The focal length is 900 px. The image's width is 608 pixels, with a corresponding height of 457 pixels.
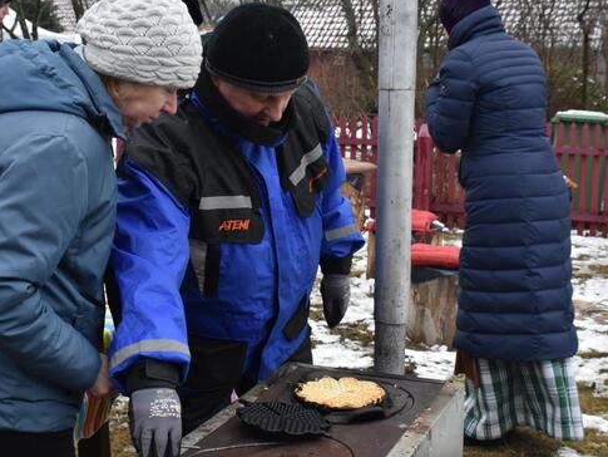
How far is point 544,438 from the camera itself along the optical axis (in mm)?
4131

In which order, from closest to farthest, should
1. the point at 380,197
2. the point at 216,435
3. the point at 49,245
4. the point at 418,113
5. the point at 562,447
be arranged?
the point at 49,245, the point at 216,435, the point at 380,197, the point at 562,447, the point at 418,113

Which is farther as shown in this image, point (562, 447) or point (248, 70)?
point (562, 447)

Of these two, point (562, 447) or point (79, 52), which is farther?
point (562, 447)

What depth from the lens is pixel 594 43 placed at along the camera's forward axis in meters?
17.3

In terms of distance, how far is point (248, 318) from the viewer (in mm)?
2296

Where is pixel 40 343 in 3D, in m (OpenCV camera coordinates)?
(-0.52, 0.22, 1.77)

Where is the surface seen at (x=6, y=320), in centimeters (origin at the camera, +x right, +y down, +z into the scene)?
(-56, 17, 171)

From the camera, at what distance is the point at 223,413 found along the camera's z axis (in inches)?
86.6

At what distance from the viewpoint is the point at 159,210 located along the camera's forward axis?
205cm

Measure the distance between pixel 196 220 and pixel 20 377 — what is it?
1.83 feet

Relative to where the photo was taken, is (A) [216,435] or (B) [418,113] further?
(B) [418,113]

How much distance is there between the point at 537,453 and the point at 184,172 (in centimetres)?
252

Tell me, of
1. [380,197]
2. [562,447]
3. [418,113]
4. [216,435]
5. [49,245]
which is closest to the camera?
[49,245]

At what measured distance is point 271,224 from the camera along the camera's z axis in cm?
226

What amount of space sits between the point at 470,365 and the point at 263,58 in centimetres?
228

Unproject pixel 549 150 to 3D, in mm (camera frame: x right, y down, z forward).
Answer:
(1038, -331, 3822)

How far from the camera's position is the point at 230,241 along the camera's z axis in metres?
2.19

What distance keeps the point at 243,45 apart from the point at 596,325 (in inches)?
178

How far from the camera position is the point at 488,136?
12.5 ft

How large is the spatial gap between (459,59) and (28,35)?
13094 mm

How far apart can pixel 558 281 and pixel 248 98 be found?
2.05 m

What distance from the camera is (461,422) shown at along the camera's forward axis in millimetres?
2449
